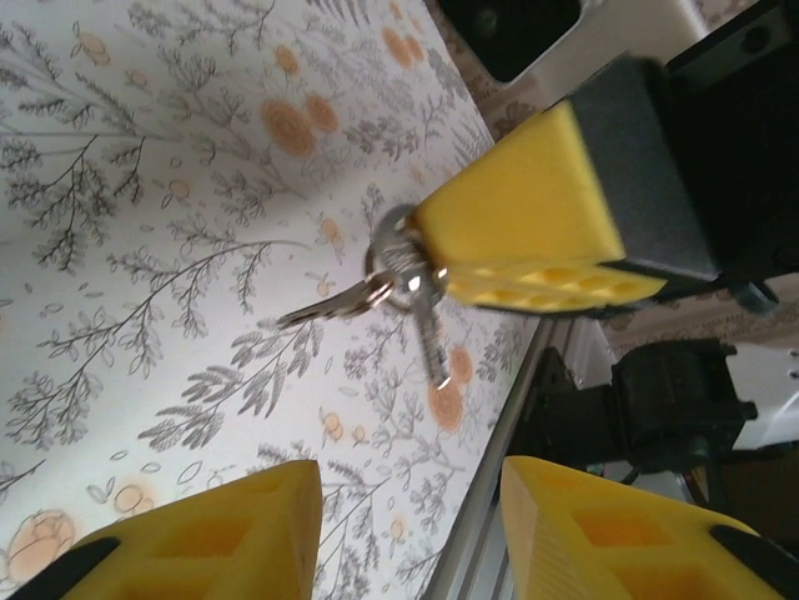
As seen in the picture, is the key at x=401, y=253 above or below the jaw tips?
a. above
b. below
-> a.
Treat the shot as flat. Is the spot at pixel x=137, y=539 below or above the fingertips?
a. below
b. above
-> a.
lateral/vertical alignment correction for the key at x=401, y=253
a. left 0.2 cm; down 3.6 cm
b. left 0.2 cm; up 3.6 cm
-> b.
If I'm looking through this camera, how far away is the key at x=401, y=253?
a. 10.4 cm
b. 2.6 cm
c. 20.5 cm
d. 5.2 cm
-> a.
